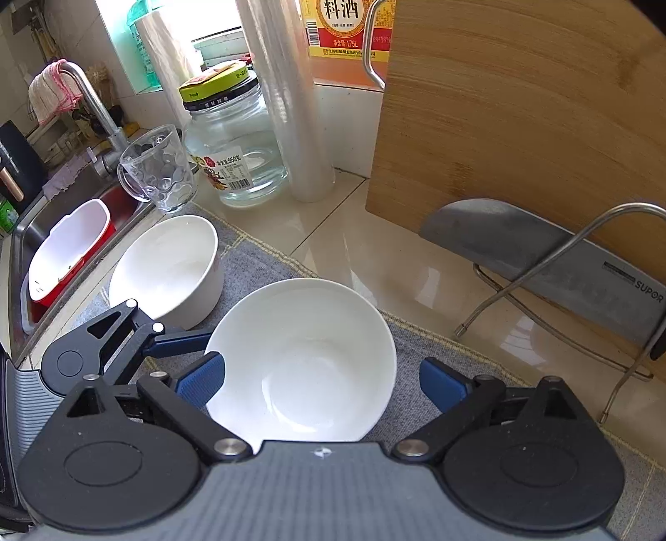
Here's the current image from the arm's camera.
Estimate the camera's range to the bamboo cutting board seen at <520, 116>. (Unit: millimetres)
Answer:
120
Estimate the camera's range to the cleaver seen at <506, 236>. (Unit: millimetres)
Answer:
151
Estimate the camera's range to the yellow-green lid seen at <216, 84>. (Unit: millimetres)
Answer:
231
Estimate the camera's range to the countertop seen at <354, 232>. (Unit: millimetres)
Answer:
287
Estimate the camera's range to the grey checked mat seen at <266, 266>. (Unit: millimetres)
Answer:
272
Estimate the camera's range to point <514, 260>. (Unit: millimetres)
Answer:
156
